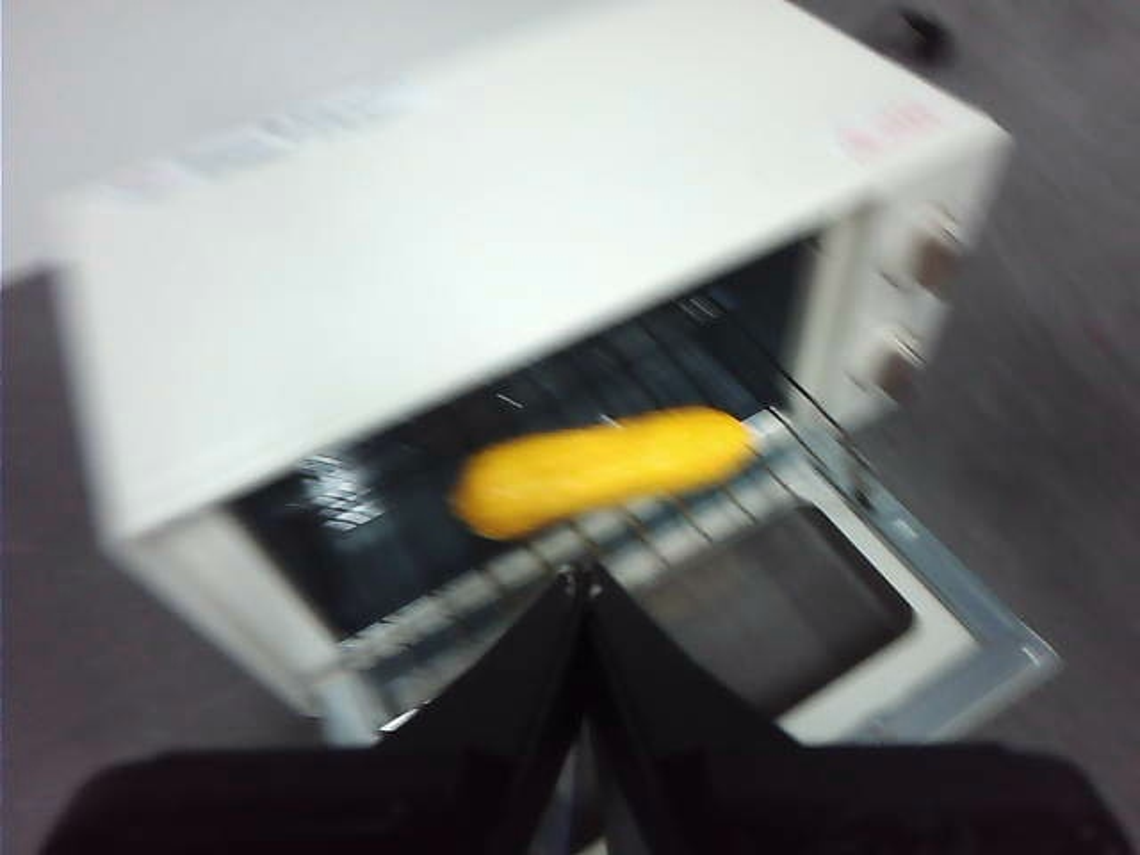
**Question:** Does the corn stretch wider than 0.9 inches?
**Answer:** yes

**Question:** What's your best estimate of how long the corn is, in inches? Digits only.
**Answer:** 5.4

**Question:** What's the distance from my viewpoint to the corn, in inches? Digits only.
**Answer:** 13.7

